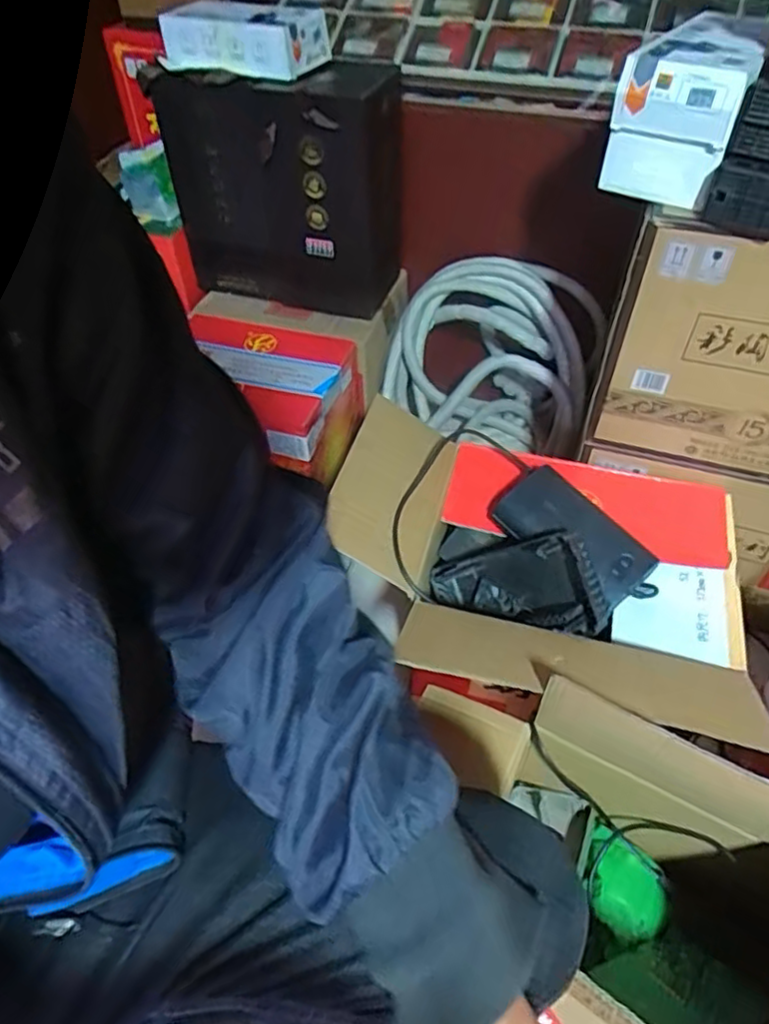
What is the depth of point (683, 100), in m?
0.629
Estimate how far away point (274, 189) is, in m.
0.999
